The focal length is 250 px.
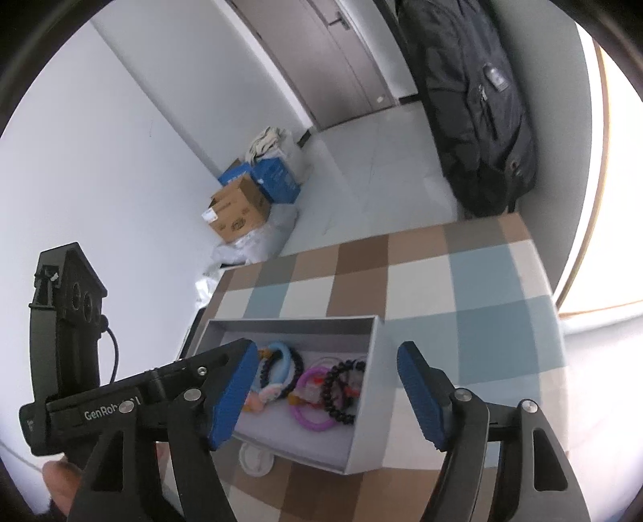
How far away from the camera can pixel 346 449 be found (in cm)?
15.7

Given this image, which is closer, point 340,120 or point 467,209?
point 467,209

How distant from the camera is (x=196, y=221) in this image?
3.600 ft

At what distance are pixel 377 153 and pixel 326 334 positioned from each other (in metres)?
1.457

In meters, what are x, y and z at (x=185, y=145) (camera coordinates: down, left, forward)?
(-0.708, 0.757, 1.015)

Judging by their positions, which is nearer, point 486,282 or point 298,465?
point 298,465

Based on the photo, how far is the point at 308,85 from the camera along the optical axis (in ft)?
5.951

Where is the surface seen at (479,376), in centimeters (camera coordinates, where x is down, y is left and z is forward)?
(7.0, -10.9, 14.5)

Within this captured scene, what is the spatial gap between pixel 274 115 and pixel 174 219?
1369 millimetres

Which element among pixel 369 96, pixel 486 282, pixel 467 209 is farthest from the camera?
pixel 369 96

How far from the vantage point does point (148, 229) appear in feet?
2.849

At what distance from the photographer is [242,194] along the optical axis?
1017 mm

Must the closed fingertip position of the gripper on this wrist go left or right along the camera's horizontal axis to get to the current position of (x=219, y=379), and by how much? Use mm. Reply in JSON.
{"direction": "left", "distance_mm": 41}

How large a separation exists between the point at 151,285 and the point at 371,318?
1.072 metres

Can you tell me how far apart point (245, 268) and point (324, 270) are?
15.6 centimetres

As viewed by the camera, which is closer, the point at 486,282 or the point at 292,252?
the point at 486,282

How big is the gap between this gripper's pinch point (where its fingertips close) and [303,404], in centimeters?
9.8

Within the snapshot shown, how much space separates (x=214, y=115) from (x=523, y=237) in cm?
169.4

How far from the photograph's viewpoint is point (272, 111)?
1.721 meters

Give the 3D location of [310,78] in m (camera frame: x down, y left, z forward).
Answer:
(-1.875, 0.168, 1.749)

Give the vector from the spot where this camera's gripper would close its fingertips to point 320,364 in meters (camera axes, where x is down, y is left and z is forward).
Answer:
(0.040, 0.008, 0.086)

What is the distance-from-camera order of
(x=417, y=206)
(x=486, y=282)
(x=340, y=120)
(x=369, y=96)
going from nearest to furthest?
(x=486, y=282), (x=417, y=206), (x=369, y=96), (x=340, y=120)

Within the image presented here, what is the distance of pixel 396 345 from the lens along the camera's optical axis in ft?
0.643

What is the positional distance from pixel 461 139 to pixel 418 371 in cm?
36.3

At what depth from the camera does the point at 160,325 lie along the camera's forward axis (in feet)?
2.928

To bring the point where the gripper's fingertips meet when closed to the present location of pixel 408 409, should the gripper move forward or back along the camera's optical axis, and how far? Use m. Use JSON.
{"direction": "forward", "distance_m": 0.029}

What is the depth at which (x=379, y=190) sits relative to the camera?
1099 millimetres
